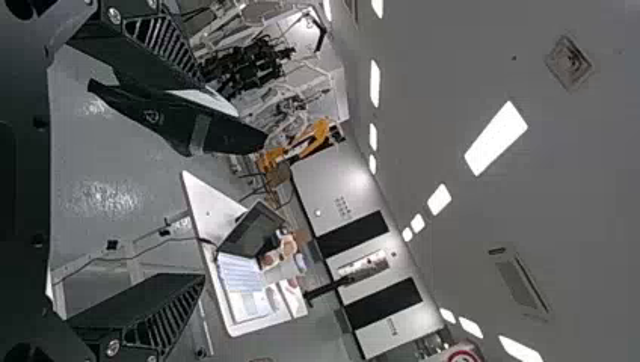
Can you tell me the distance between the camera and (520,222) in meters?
3.27

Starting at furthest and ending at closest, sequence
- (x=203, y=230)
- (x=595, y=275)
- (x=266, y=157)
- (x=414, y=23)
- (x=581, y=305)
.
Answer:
(x=266, y=157), (x=414, y=23), (x=581, y=305), (x=595, y=275), (x=203, y=230)

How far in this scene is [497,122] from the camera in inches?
110.33

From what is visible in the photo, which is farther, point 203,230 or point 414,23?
point 414,23

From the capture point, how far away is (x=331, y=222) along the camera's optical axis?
7.52 metres

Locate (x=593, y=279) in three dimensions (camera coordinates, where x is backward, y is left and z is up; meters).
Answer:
(-2.559, -2.117, -0.792)

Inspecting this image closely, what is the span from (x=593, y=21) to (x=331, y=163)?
599.3cm

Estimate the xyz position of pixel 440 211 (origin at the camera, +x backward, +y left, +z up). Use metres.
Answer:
(-5.338, -1.872, -0.530)

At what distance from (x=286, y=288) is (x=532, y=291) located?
3092 mm

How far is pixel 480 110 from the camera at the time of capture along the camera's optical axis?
10.260ft

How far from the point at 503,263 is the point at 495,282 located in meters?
0.69

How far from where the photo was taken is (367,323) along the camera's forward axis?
25.226 feet

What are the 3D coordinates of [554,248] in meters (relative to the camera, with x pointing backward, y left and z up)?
(-2.882, -2.036, -0.610)

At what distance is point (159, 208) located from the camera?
2.37 m

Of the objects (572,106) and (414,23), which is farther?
(414,23)

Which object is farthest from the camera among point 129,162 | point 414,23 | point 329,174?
point 329,174

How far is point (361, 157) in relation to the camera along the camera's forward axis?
25.102 ft

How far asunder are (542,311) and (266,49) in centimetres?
397.4

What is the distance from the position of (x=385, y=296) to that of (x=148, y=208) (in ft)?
21.75

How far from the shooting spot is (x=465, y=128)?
3539mm

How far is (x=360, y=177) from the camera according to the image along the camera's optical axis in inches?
300.16

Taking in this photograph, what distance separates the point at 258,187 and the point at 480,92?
3586 millimetres
